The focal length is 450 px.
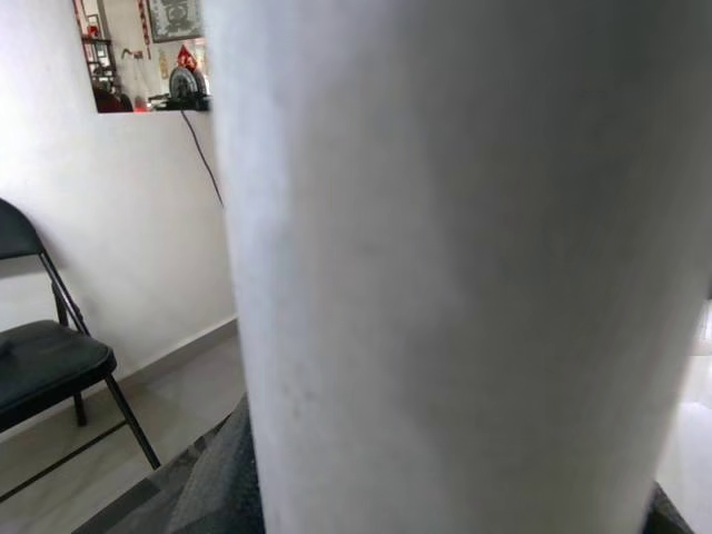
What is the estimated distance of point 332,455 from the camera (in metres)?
0.060

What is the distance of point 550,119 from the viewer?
0.045 meters

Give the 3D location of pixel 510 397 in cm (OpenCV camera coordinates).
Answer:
(1.8, 1.6, 5.4)

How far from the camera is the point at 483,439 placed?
56mm

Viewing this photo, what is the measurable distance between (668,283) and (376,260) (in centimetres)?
3.5

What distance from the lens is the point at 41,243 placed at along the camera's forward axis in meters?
1.033

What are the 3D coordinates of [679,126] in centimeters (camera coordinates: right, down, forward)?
(3.4, -1.4, 4.6)

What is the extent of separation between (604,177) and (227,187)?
0.045 meters

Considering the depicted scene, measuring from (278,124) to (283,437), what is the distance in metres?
0.042

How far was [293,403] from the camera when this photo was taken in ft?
0.200

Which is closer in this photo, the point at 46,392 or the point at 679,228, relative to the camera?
the point at 679,228

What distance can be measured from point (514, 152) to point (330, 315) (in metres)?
0.028

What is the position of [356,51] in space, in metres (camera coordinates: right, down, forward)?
(0.000, -0.022, 0.046)

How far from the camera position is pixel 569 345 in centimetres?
5.2

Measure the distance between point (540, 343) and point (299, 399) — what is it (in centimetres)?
3.1

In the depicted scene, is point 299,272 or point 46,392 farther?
point 46,392

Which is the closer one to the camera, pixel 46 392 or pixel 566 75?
pixel 566 75

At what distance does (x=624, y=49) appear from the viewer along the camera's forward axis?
0.044 metres

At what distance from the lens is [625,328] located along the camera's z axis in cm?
5.3

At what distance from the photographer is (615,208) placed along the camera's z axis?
1.89 inches
